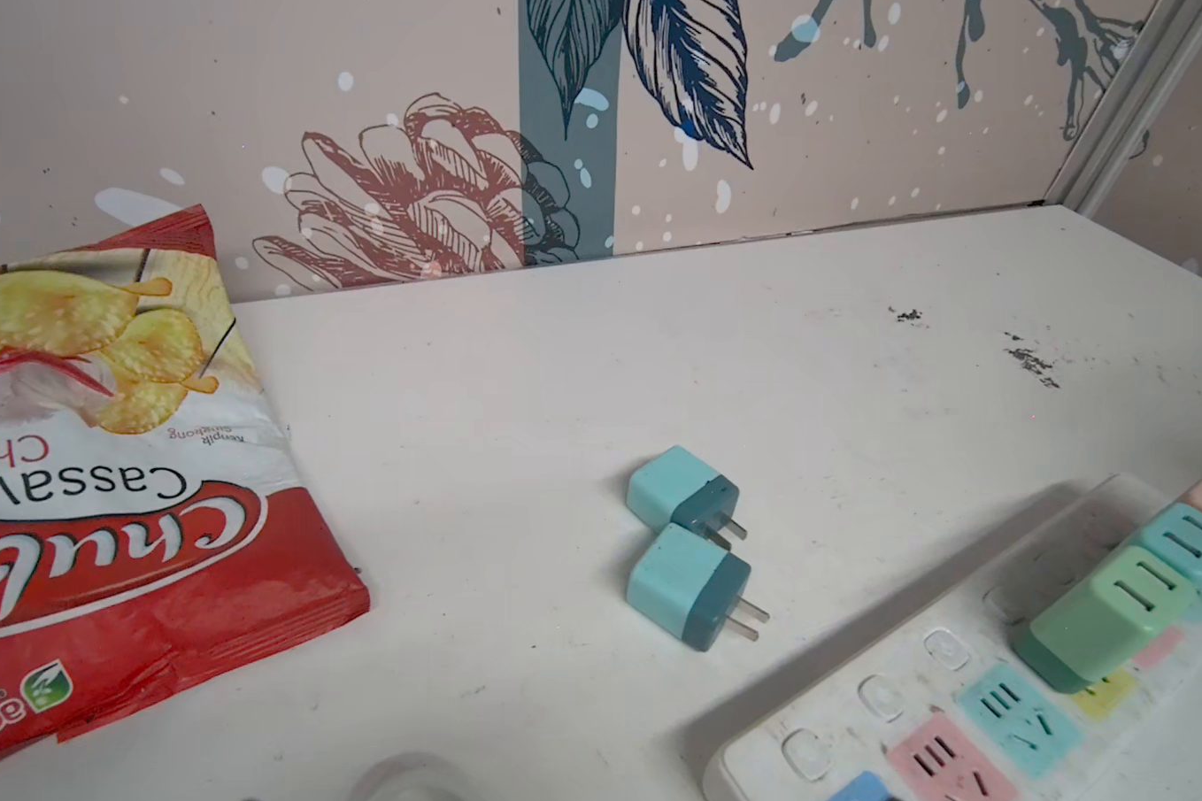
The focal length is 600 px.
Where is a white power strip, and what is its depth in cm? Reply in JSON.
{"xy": [789, 771], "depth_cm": 21.5}
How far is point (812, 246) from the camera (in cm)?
56.4
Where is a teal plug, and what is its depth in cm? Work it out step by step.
Pixel: (689, 579)
Endpoints: (645, 553), (757, 632)
Apparent size = √((757 − 645)² + (632 − 553)²) = 137 px
Real size ≈ 6.7 cm
Distance from the camera = focal length × real size / apparent size = 600 × 6.7 / 137 = 29.3 cm
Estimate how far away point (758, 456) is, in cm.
36.8
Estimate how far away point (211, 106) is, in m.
0.408
